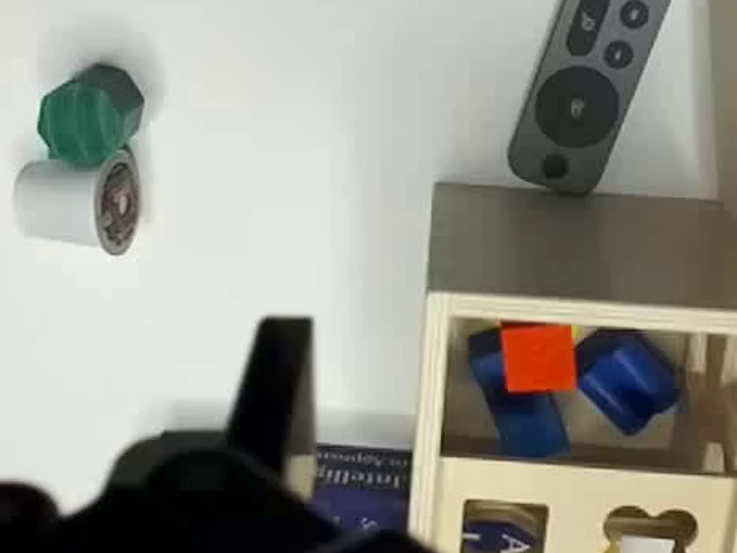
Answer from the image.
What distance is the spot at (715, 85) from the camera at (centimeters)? 53.9 centimeters
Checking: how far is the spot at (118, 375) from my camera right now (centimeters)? 62.2 centimeters
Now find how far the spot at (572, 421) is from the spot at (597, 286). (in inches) 5.5 inches
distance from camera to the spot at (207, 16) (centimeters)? 55.0 centimeters
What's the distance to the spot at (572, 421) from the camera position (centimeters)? 59.0 centimeters
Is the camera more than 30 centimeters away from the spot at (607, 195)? yep
